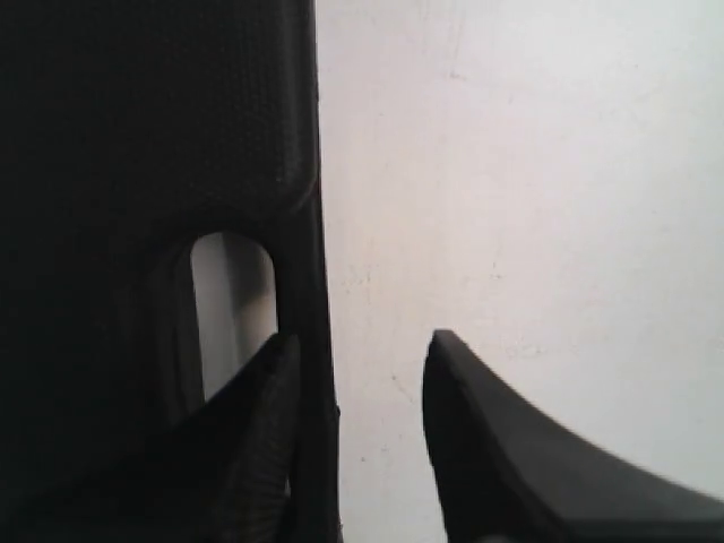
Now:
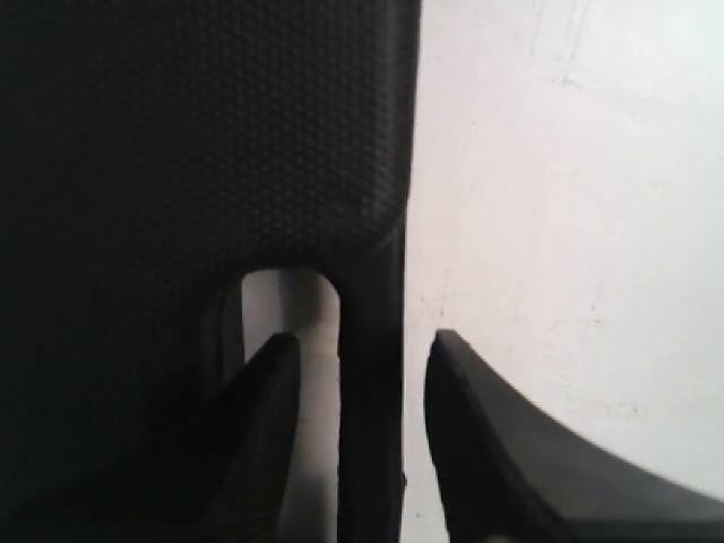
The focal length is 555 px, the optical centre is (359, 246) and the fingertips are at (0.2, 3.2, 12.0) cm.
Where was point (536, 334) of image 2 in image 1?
[448, 291]
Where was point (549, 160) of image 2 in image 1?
[445, 142]
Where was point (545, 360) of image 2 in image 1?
[458, 313]
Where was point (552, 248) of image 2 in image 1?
[455, 216]
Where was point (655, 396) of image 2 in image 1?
[553, 338]
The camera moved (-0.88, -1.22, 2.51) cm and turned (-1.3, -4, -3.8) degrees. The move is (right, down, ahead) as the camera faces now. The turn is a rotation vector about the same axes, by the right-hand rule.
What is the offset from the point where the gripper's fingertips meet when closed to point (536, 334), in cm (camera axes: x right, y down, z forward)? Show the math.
Same point in image 1: (448, 291)
Lens distortion: small
With the camera's turn undone = (448, 291) rotated by (1.3, 4, 3.8) degrees = (485, 286)
Disparity in x = 485 − 536 = -51 px
Pixels from centre = 485 − 359 = 126 px
Depth = (focal length × move right − pixels from centre × move ahead) / disparity = (555 × (-0.88) − 126 × 2.51) / (-51) = (-488.4 − 316.26) / (-51) = -804.66 / (-51) = 15.8 cm
Right of the camera = (x − centre x) × depth / focal length = (536 − 359) × 15.8 / 555 = 5.0 cm
Down from the camera = (y − centre y) × depth / focal length = (334 − 246) × 15.8 / 555 = 2.5 cm
From the fingertips = (right, down, depth) − fingertips = (5.0, 2.5, 15.8) − (0.2, 3.2, 12.0) = (4.8, -0.7, 3.8) cm
Would closing now pinch that exact spot? no
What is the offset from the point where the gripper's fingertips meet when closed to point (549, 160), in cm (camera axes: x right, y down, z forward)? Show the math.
Same point in image 1: (445, 142)
Lens distortion: small
With the camera's turn undone = (445, 142) rotated by (1.3, 4, 3.8) degrees = (493, 135)
Disparity in x = 493 − 549 = -56 px
Pixels from centre = 493 − 359 = 134 px
Depth = (focal length × move right − pixels from centre × move ahead) / disparity = (555 × (-0.88) − 134 × 2.51) / (-56) = (-488.4 − 336.34) / (-56) = -824.74 / (-56) = 14.7 cm
Right of the camera = (x − centre x) × depth / focal length = (549 − 359) × 14.7 / 555 = 5.0 cm
Down from the camera = (y − centre y) × depth / focal length = (160 − 246) × 14.7 / 555 = -2.3 cm
From the fingertips = (right, down, depth) − fingertips = (5.0, -2.3, 14.7) − (0.2, 3.2, 12.0) = (4.8, -5.5, 2.7) cm
Would closing now pinch that exact spot? no
